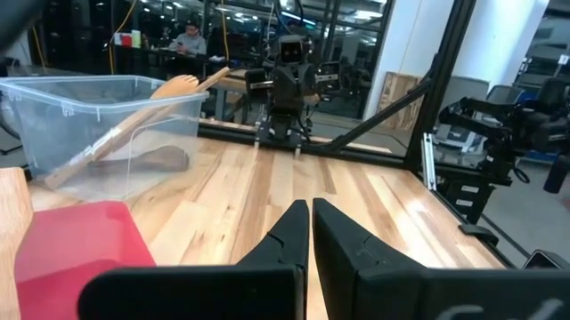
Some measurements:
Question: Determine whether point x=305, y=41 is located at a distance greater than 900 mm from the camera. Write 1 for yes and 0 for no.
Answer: 0

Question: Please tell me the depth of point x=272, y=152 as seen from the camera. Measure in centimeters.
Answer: 75.0 cm

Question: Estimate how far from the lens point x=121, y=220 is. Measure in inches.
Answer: 12.1 in

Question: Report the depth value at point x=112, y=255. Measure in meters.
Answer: 0.317 m

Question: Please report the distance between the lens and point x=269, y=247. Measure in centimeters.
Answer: 6.8 cm

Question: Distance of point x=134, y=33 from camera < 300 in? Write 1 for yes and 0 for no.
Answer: 1

